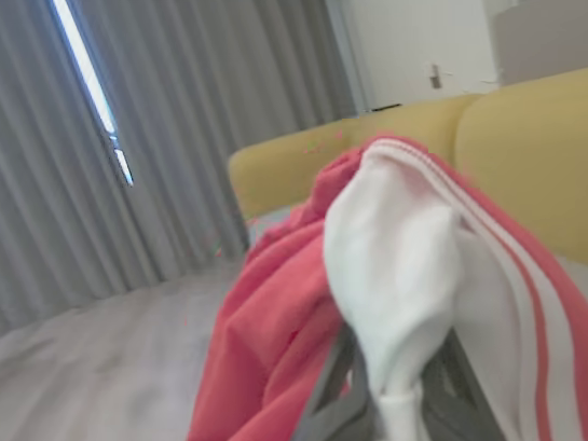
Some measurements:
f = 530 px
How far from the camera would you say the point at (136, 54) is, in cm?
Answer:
346.0
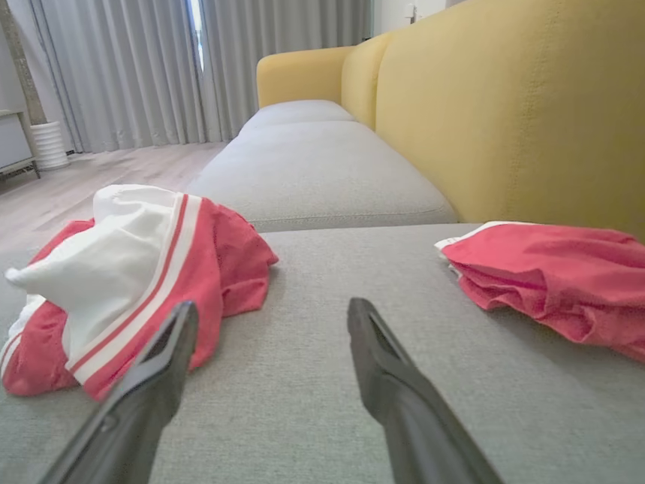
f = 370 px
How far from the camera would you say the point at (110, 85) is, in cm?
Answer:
341.7
